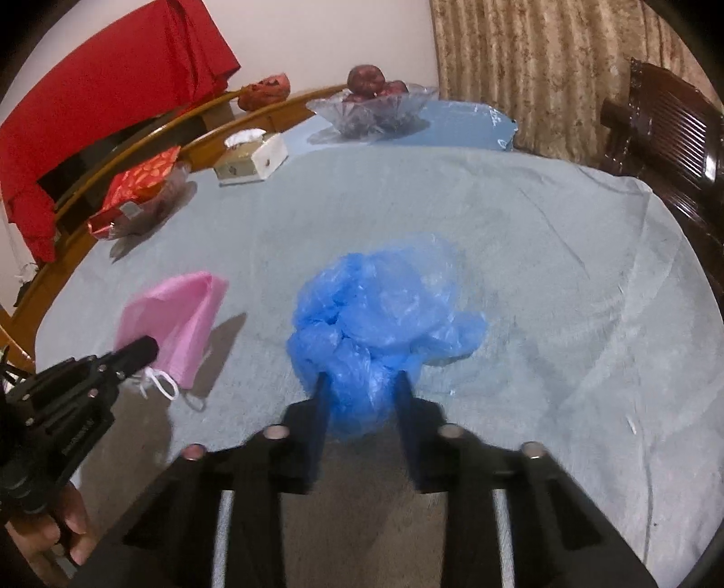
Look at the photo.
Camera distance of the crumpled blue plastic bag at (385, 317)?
127 millimetres
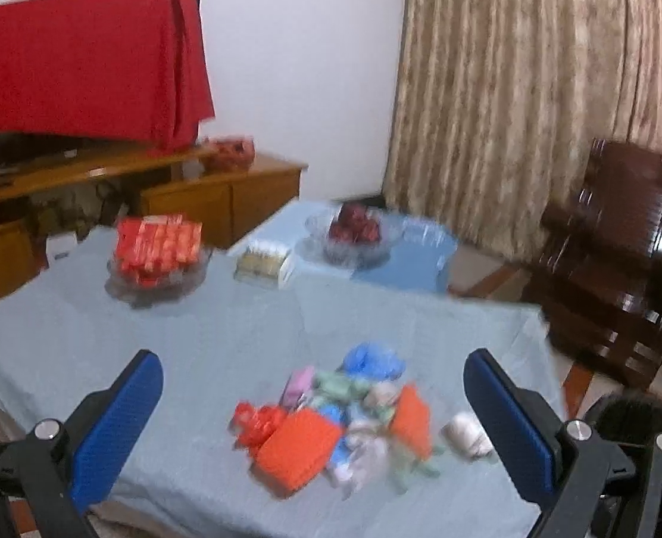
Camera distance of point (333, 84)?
2202 millimetres
